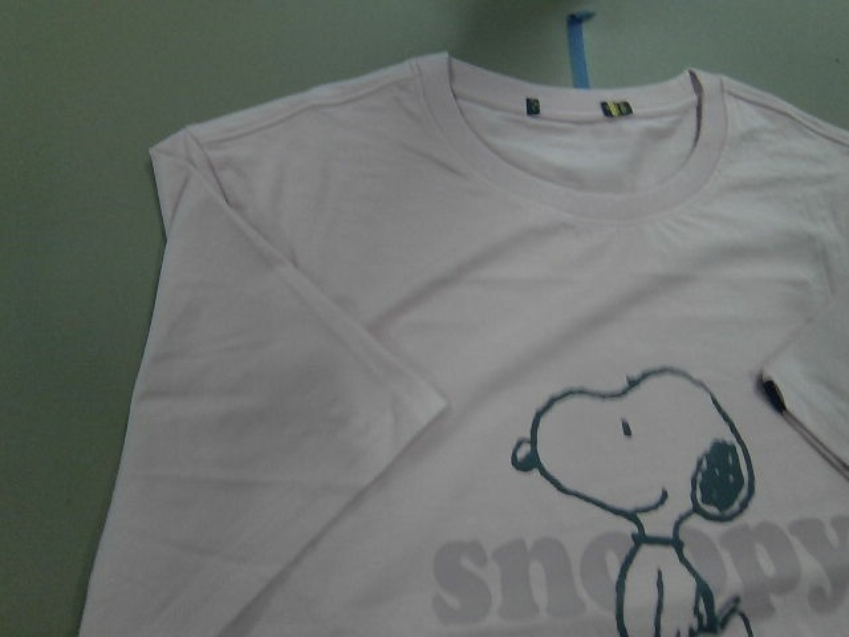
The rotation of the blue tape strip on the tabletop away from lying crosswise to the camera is 84°.
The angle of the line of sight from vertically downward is 20°.
